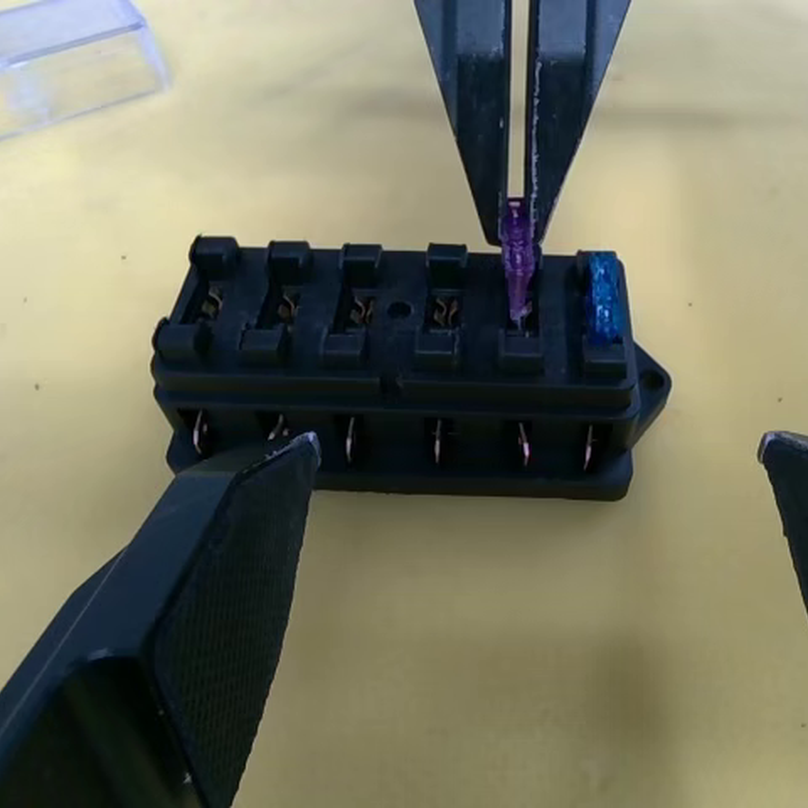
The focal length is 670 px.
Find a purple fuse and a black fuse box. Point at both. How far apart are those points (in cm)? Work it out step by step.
Purple fuse: at (517, 236), depth ≈ 11.8 cm
Black fuse box: at (386, 352), depth ≈ 12.5 cm
Gap in the image plane ≈ 3.2 cm
Depth gap = 12.5 − 11.8 = 0.7 cm
Total distance = √(gap in the image plane² + depth gap²) = √(3.2² + 0.7²) = 3.3 cm
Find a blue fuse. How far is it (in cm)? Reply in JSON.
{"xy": [603, 302], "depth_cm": 12.3}
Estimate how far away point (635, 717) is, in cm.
11.0
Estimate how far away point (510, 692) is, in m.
0.113
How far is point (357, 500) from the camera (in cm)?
13.6
